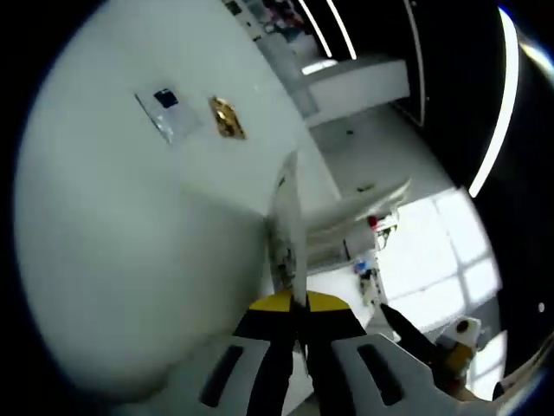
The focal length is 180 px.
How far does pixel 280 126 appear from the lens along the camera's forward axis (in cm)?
46.7

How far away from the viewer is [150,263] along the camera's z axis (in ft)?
0.257

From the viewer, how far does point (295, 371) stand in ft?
0.506

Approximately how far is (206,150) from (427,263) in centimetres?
258.6

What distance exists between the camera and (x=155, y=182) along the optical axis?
97 millimetres

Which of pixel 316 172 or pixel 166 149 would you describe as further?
pixel 316 172

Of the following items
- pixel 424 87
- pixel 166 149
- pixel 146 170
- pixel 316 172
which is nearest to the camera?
pixel 146 170

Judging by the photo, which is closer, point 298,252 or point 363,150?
point 298,252

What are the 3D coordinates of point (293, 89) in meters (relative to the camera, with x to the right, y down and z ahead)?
(-0.015, -0.807, 1.008)

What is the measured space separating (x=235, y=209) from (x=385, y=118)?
3675 mm

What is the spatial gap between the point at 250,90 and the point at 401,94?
3.026m

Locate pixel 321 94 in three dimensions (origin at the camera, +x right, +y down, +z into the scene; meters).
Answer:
(0.375, -1.695, 2.207)

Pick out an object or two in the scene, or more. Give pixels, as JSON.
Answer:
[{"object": "thin packet", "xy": [286, 230]}]

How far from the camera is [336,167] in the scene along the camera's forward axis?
289.3cm

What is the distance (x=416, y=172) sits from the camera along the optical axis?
2.321 m

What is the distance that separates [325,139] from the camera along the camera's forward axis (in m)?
3.161

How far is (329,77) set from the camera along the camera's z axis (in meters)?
2.005

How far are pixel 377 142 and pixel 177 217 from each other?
3251mm
